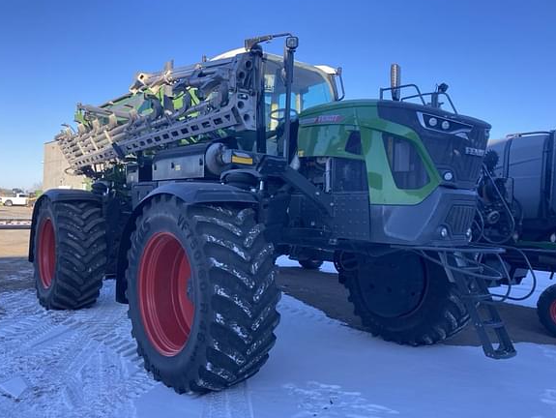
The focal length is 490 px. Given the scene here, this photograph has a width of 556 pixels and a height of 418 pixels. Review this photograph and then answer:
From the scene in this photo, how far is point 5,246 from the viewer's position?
13717 millimetres

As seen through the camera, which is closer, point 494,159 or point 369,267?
point 369,267

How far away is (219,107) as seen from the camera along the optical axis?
4510 mm

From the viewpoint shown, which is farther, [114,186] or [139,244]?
[114,186]

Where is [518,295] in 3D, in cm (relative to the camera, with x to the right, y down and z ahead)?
(412, 148, 832)

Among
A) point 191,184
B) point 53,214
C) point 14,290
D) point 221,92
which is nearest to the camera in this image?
point 191,184

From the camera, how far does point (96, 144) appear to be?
7017 millimetres

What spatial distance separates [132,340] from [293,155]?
234 cm

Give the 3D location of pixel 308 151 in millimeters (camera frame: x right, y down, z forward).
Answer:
(283, -524, 4483)

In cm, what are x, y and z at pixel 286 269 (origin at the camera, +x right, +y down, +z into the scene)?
(19, 132, 1067)

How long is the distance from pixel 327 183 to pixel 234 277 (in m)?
1.46

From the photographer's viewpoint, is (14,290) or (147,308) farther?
(14,290)

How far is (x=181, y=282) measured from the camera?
4312mm

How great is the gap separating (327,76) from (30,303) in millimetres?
4666

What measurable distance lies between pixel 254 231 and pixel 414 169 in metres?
1.38

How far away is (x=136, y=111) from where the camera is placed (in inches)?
241

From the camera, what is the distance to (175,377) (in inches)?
135

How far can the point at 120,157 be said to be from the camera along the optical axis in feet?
20.5

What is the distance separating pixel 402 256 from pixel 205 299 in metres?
2.25

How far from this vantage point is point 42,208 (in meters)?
6.56

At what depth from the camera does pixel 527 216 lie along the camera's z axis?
6.63m

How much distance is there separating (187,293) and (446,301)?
2425mm

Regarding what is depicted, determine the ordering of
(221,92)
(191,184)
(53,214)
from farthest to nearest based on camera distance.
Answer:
1. (53,214)
2. (221,92)
3. (191,184)
